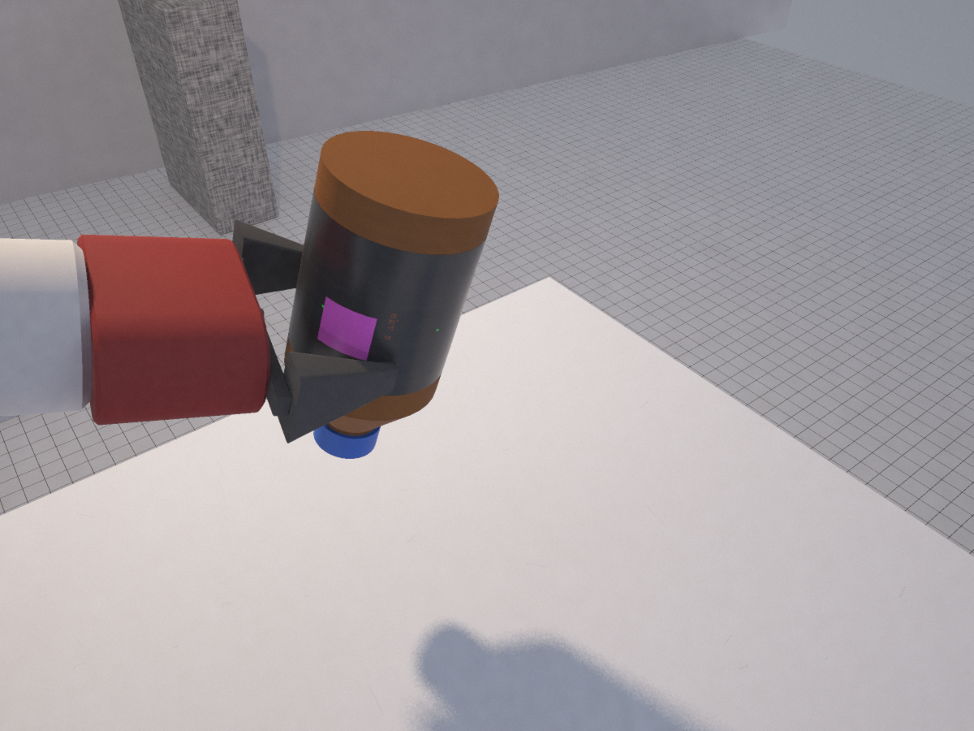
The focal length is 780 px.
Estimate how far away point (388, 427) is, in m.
0.503
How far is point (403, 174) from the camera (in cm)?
29.1
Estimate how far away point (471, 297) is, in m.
2.287
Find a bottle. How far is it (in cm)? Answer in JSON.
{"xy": [388, 268], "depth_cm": 28.1}
